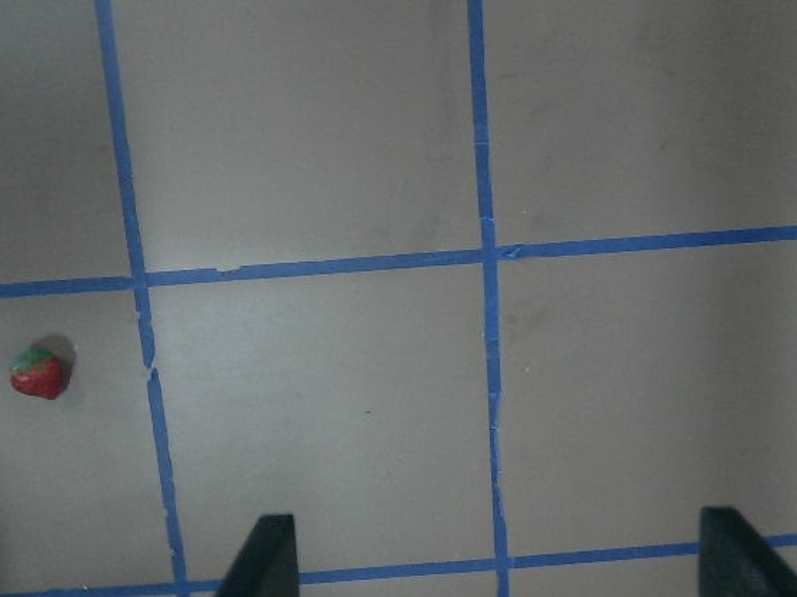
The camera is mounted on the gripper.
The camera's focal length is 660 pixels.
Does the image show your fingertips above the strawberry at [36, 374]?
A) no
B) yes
A)
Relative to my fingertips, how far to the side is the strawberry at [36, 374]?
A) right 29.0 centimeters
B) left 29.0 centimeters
B)
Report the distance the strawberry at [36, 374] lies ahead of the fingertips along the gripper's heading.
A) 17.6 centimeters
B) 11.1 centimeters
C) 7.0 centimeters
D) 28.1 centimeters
D)
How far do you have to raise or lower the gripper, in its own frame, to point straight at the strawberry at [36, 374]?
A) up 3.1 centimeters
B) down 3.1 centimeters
B)
